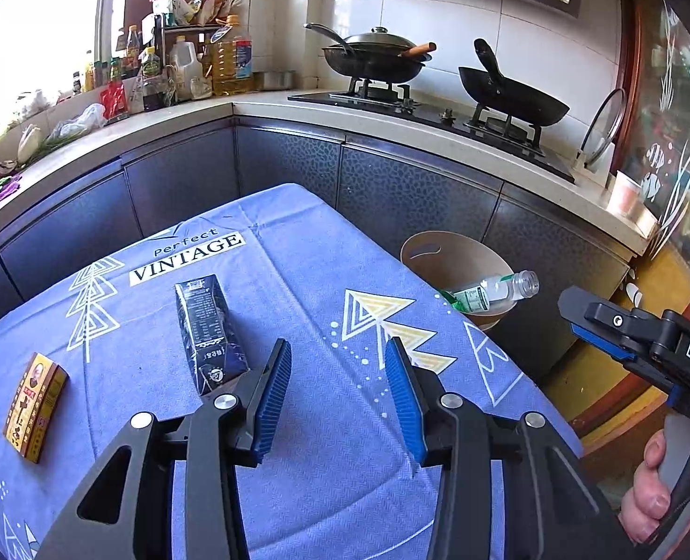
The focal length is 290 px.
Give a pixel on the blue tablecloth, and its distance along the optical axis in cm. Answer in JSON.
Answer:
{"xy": [315, 270], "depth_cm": 35.1}

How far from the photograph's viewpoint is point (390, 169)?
62.0 centimetres

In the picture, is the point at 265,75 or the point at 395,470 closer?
the point at 395,470

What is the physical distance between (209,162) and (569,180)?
3.122ft

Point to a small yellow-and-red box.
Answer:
(36,406)

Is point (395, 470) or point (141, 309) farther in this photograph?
point (141, 309)

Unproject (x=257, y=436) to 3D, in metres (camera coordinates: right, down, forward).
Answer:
(-0.023, 0.041, 0.065)

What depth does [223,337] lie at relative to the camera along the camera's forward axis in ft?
0.704

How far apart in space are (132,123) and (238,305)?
75.8cm

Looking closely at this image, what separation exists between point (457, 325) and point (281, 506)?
0.252 meters

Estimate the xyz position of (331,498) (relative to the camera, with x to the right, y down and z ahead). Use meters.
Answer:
(-0.009, 0.171, 0.178)

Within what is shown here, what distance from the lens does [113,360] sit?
225mm

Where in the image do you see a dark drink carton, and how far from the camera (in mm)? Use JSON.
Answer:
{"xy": [208, 333], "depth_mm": 214}

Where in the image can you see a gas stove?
(428, 107)

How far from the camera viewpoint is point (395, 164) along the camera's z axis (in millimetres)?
606

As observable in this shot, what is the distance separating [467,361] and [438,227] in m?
0.423

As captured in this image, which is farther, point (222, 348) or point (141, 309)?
point (141, 309)

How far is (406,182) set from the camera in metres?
0.617

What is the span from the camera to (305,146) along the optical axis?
0.694 metres

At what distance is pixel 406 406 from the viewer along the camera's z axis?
0.086 metres

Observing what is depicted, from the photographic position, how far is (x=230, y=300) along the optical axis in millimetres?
305
